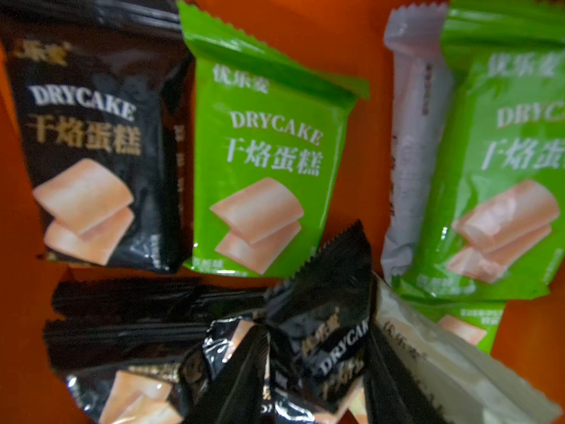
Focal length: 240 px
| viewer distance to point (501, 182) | 6.0 cm |
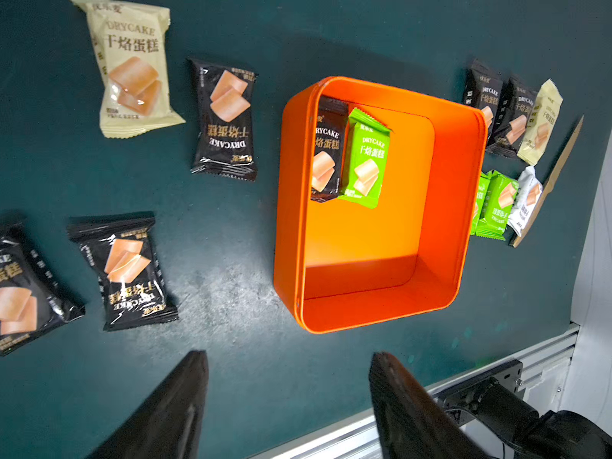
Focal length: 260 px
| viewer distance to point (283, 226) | 21.7 cm |
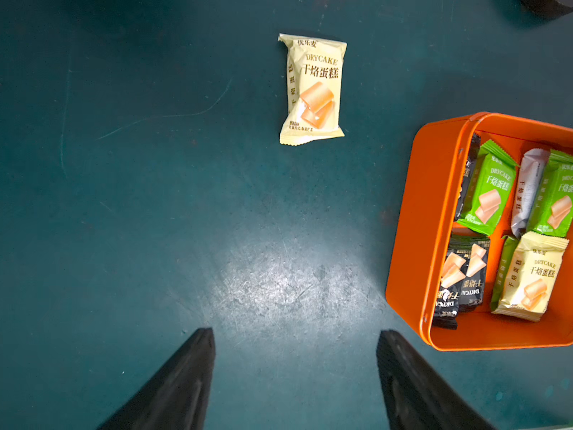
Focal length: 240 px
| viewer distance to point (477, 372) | 28.6 cm |
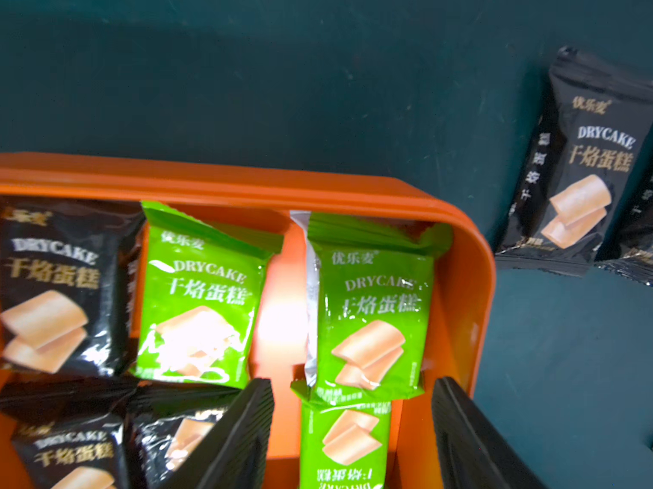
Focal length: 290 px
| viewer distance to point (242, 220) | 12.8 cm |
